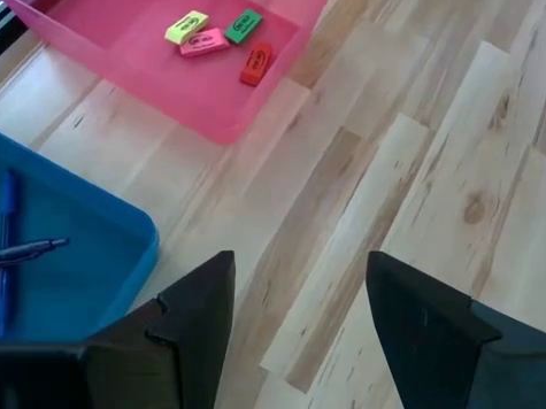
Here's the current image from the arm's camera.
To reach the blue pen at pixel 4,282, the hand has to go left.
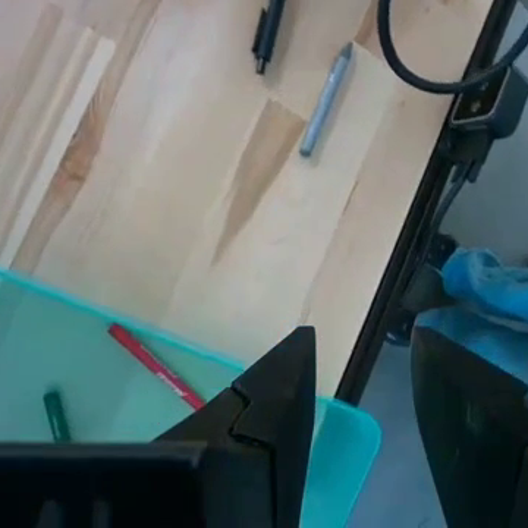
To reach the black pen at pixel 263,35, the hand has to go left.
